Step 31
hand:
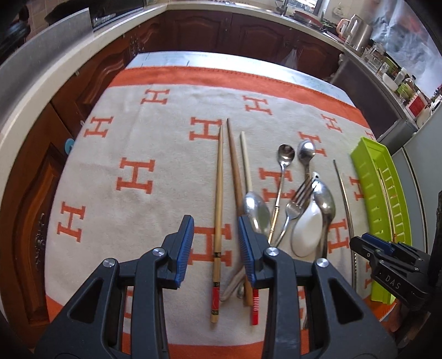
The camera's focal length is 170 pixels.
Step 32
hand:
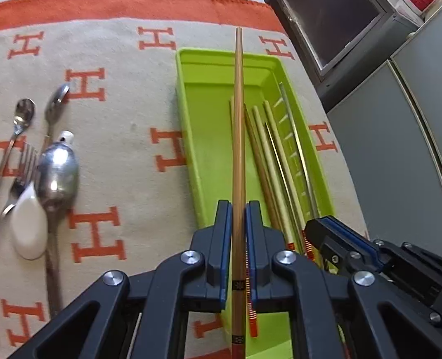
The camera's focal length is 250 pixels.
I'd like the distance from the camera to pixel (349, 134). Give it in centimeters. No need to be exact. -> About 66 centimetres.
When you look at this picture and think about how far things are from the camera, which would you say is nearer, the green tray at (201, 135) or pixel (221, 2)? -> The green tray at (201, 135).
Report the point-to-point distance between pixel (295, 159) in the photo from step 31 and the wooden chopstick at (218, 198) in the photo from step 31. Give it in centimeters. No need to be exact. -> About 13 centimetres.
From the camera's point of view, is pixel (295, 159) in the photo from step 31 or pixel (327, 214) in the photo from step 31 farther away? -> Pixel (295, 159) in the photo from step 31.
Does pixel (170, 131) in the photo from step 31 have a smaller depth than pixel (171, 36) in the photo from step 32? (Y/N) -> Y.
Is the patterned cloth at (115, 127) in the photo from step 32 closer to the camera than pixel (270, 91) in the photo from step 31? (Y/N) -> Y.
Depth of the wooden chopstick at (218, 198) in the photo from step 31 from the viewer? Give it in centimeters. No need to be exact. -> About 18 centimetres.
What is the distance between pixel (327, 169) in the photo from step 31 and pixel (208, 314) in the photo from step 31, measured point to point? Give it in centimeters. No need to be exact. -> About 25 centimetres.
